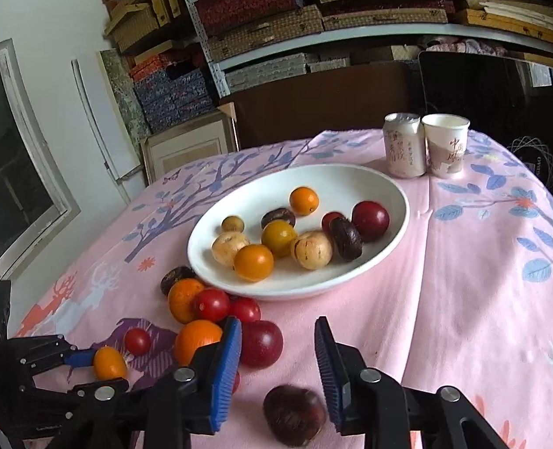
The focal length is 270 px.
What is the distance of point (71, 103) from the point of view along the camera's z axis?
105.4 cm

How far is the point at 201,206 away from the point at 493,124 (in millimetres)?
1081

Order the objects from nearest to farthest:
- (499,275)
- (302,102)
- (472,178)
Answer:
(499,275) < (472,178) < (302,102)

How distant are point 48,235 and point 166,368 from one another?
1307 mm

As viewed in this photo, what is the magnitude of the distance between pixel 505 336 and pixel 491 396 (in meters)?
0.05

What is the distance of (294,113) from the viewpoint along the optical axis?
1146 millimetres

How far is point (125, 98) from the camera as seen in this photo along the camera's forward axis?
135.0 centimetres

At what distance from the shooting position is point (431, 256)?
23.1cm

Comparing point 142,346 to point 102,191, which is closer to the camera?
point 142,346

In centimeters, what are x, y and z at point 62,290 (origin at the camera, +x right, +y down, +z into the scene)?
(-40.6, 11.0, 38.2)

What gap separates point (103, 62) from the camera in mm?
1147

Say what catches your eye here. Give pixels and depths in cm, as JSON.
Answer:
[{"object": "dark purple fruit", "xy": [294, 416], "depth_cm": 12.5}, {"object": "drink can", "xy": [403, 145], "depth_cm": 34.1}, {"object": "white bowl", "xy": [364, 176], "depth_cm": 34.8}, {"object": "paper cup", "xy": [445, 144], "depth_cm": 30.7}]

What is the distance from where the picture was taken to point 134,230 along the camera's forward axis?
1.614 ft

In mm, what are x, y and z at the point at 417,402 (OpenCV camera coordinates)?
(44, 53, 61)

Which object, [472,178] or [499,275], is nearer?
[499,275]

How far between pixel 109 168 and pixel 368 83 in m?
1.39

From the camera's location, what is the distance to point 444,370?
13.8 cm

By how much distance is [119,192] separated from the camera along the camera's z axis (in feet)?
4.56
